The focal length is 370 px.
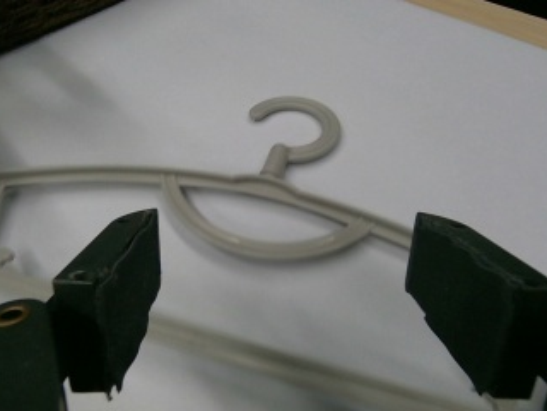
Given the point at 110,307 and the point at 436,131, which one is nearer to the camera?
the point at 110,307

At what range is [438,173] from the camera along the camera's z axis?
0.237 meters

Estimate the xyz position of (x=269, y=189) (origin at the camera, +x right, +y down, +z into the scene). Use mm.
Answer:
(-3, -10, 228)

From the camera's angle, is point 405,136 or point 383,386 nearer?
point 383,386

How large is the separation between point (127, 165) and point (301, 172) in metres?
0.114

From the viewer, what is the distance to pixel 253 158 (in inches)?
9.60

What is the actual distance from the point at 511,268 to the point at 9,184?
0.883 ft

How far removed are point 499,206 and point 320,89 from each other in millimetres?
144

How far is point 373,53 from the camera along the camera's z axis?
1.023 ft

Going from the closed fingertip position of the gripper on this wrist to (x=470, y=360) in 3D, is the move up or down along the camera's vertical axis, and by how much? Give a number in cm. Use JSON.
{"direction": "down", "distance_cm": 2.6}

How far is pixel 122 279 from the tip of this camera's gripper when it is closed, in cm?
5.2

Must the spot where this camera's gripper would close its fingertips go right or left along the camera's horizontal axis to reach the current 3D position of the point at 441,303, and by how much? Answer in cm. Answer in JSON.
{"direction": "right", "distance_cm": 3.8}

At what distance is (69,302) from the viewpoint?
6.3 cm

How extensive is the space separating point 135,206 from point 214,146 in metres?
0.066

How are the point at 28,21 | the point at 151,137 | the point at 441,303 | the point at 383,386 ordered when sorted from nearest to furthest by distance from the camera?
the point at 441,303 → the point at 383,386 → the point at 151,137 → the point at 28,21

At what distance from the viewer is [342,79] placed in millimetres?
292

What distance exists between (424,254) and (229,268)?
0.397 ft

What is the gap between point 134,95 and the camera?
283 mm

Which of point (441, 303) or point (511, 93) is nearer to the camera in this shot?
point (441, 303)

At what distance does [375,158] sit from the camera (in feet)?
0.799

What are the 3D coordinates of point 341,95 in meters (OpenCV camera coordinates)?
(0.050, -0.082, 0.281)

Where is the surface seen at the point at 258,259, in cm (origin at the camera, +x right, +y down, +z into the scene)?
(-0.8, 2.9, 20.1)

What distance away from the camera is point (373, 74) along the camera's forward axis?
296 millimetres

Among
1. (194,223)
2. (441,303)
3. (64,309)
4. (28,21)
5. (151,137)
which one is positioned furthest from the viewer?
(28,21)

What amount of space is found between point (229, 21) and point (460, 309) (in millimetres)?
338

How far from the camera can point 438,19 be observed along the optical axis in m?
0.341

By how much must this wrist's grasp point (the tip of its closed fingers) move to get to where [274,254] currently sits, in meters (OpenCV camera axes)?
(-0.001, 0.020, 0.089)
